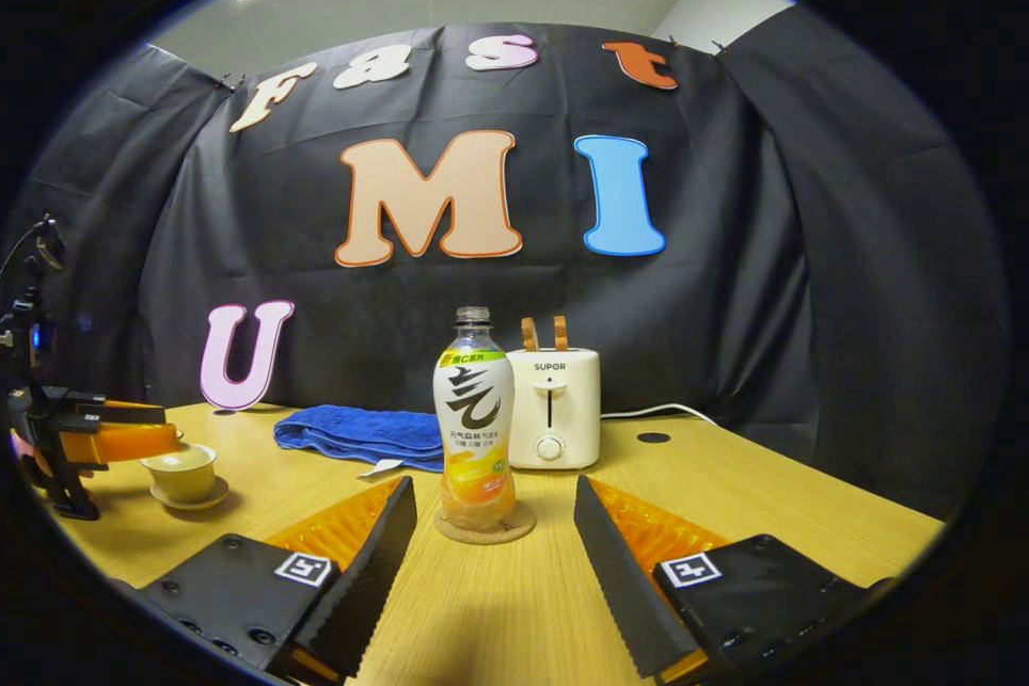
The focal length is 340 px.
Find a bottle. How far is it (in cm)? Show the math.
Location: (472, 379)
Opposite edges: (438, 419), (510, 418)
Apparent size = √((510 - 438)² + (419 - 418)²) = 72 px
Real size ≈ 5.3 cm
Depth = focal length · real size / apparent size = 340 · 5.3 / 72 = 25.0 cm
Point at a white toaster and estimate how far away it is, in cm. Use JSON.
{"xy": [557, 400], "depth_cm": 39.1}
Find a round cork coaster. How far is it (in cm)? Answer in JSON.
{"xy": [519, 523], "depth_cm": 26.7}
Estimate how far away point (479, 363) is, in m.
0.235
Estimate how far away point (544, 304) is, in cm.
64.8
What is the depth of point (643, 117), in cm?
58.3
